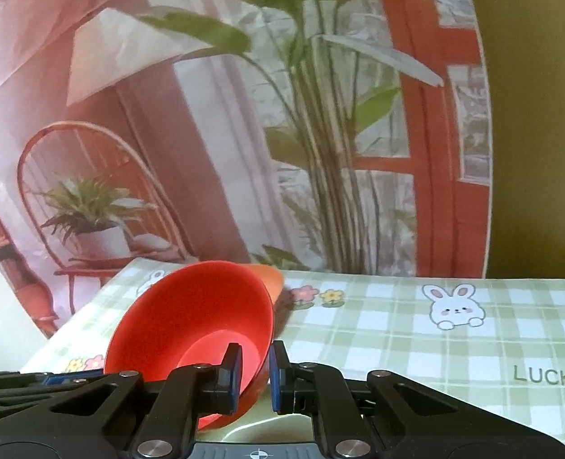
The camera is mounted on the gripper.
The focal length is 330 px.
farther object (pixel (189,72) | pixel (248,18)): pixel (189,72)
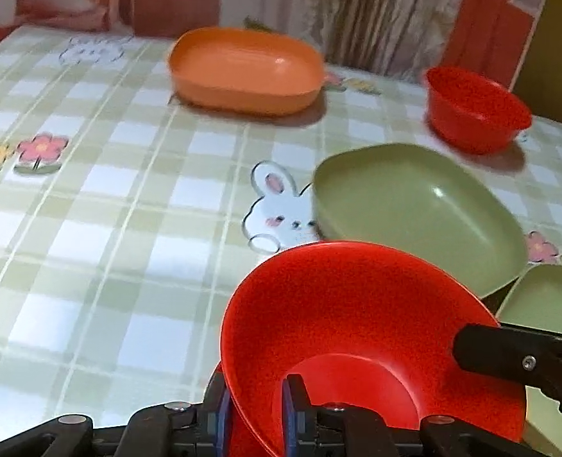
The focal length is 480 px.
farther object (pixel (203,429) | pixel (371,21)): pixel (371,21)
